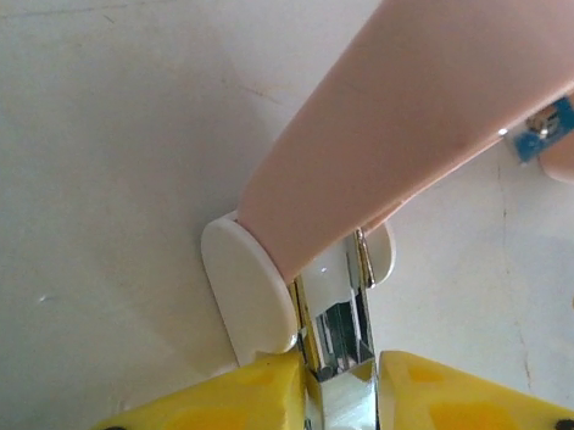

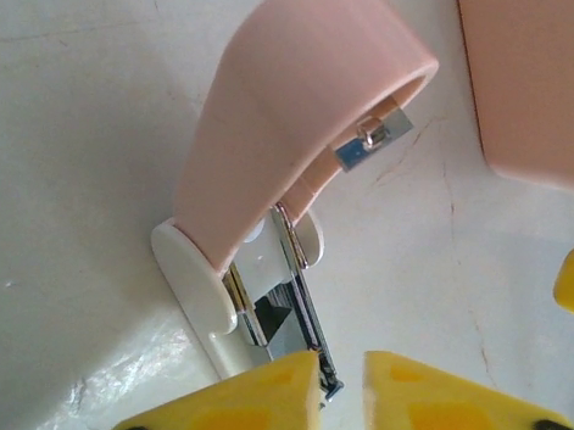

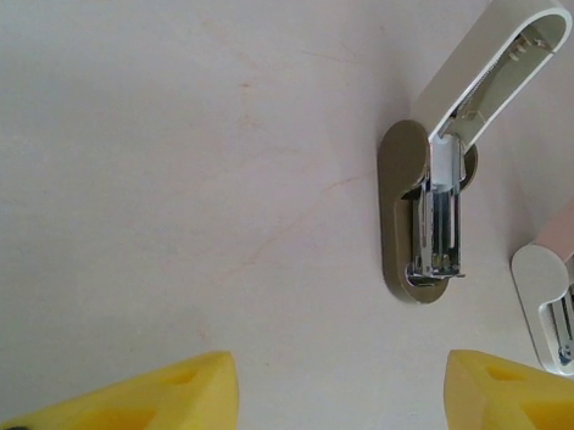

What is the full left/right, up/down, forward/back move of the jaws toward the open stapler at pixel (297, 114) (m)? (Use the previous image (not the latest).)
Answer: In the tool frame, the open stapler at pixel (297, 114) is offset from the fingertips by 0.005 m left, 0.058 m up and 0.022 m back.
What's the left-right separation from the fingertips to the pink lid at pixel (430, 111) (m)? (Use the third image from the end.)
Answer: Relative to the jaws, the side-to-side position of the pink lid at pixel (430, 111) is 0.008 m right.
